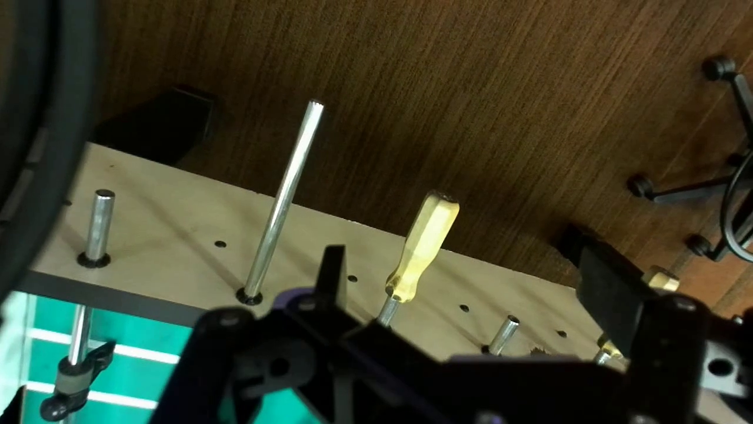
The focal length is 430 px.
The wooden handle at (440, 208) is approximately 1.3 inches in width.
